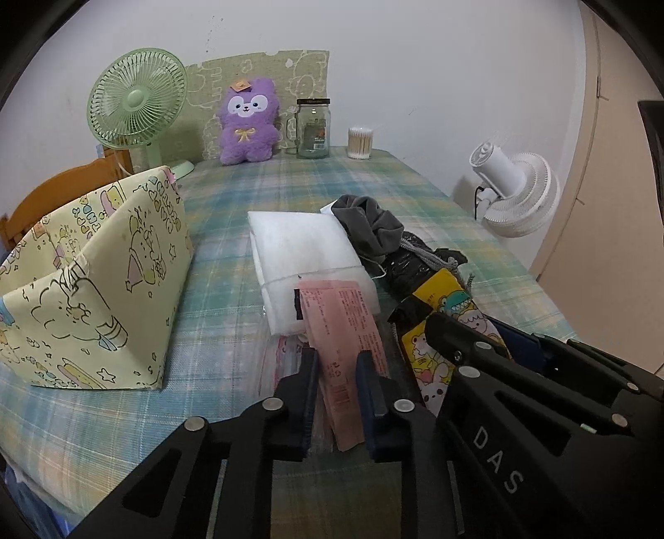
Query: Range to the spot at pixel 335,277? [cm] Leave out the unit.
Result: 15.7
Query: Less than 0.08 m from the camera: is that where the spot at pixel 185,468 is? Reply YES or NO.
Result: YES
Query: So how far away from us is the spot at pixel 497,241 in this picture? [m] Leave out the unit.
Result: 0.278
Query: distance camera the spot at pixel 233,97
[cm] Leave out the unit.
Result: 42.3
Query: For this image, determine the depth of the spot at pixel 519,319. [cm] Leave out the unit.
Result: 18.4
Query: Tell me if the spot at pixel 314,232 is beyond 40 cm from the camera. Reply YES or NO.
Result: NO
